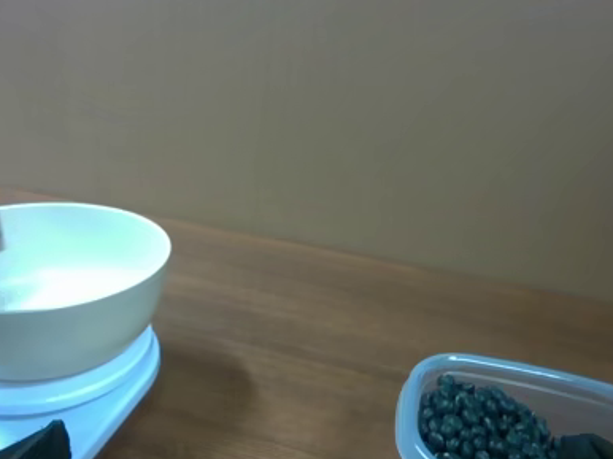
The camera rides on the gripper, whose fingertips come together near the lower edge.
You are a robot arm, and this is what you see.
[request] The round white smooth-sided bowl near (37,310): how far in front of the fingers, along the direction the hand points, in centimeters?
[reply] About 16.2 centimeters.
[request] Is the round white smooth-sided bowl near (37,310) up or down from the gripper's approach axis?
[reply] For pointing at the round white smooth-sided bowl near (37,310), the required vertical shift in the gripper frame is down.
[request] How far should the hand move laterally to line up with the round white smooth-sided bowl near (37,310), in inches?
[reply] For the round white smooth-sided bowl near (37,310): 5.9 inches left.
